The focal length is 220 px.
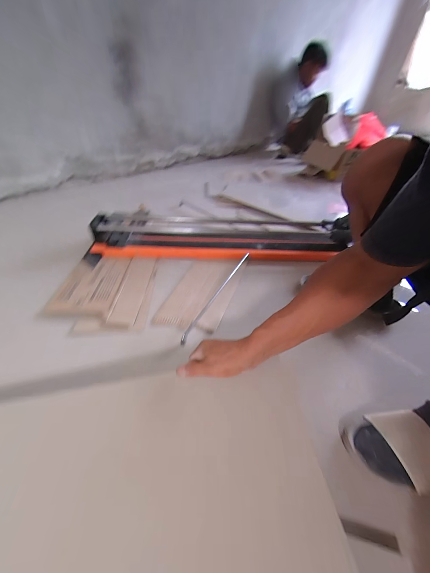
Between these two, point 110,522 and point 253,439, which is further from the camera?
point 253,439

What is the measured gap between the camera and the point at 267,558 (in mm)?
308

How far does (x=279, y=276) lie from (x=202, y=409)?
474mm

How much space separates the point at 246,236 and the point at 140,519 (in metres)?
0.780

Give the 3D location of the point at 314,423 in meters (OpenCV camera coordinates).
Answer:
(0.210, 0.289, 0.472)

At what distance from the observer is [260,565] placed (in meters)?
0.302

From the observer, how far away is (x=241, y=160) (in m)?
1.829

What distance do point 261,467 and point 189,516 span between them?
5.58 inches

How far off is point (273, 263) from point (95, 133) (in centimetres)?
124.0

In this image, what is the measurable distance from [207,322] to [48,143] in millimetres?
1276

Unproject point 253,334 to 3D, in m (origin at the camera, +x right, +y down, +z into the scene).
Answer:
(0.059, 0.072, 0.339)

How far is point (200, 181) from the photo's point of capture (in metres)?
1.457

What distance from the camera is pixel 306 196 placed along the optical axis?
150.3cm

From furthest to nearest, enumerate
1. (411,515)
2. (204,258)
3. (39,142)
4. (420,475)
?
(39,142) > (204,258) > (411,515) > (420,475)

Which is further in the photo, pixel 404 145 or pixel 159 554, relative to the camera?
pixel 404 145

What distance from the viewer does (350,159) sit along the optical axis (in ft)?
4.566

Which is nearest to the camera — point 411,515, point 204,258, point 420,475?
point 420,475

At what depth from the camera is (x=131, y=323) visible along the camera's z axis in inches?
22.85

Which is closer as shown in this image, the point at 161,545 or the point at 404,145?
the point at 161,545

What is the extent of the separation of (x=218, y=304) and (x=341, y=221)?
1.849 feet

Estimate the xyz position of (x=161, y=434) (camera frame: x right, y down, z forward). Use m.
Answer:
(-0.103, 0.284, 0.430)

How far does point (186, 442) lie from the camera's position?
1.408 feet

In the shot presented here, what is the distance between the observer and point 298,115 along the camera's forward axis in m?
1.865
